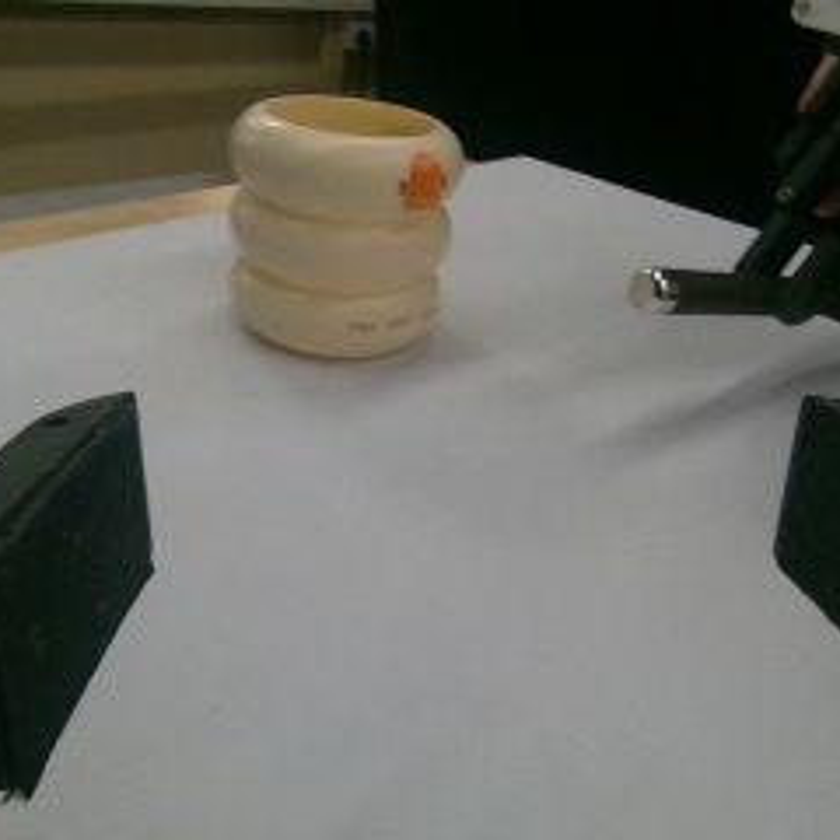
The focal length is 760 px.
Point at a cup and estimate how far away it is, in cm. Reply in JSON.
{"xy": [344, 162], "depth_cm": 29.9}
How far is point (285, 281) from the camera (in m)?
0.333
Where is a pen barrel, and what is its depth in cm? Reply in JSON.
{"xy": [670, 288], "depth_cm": 29.5}
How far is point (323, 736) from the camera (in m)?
0.186
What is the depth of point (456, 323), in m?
0.395
